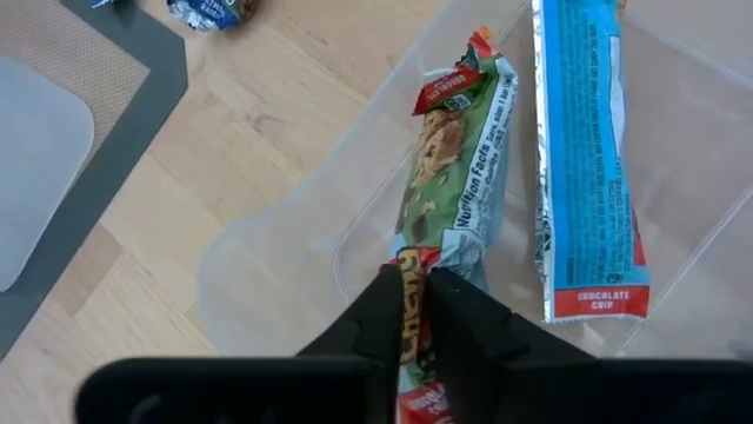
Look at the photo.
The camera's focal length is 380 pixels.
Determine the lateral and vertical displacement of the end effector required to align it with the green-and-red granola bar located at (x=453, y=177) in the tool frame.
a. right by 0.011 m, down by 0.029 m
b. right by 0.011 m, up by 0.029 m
b

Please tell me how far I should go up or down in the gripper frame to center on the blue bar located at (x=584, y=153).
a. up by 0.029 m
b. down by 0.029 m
a

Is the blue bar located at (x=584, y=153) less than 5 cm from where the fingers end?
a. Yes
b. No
b

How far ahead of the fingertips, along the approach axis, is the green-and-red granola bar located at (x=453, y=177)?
0.007 m

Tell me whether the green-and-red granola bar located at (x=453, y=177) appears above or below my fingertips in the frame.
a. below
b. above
b

